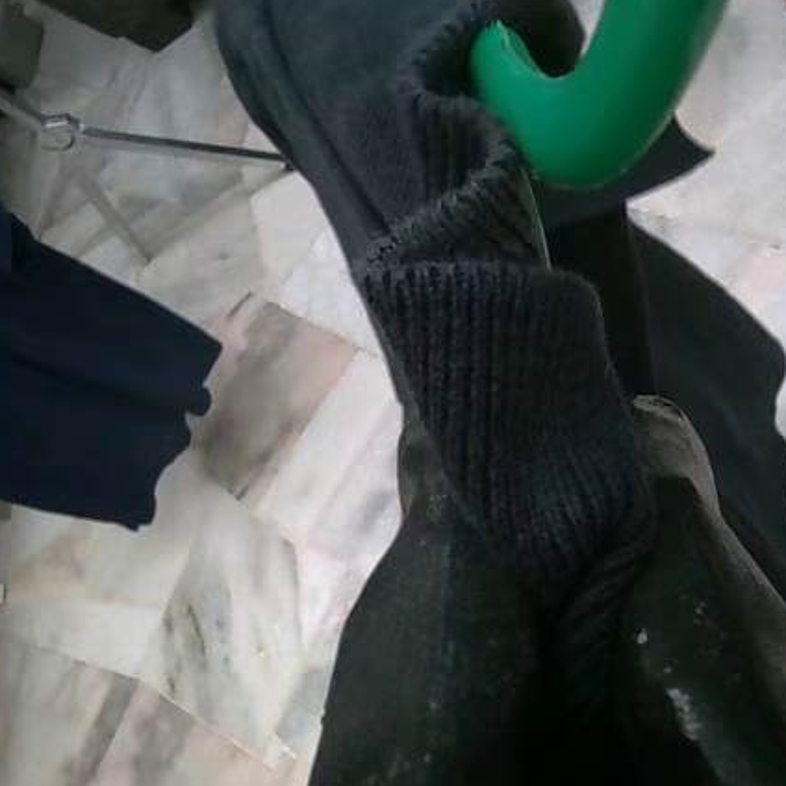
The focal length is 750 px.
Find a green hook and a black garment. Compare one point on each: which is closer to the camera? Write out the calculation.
Green hook: pixel (583, 126), depth ≈ 6.2 cm
Black garment: pixel (47, 382), depth ≈ 88.0 cm
Depths: 6.2 < 88.0
Closer to the camera: green hook
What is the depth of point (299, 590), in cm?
101.6
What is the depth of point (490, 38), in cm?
7.3
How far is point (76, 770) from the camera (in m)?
1.16
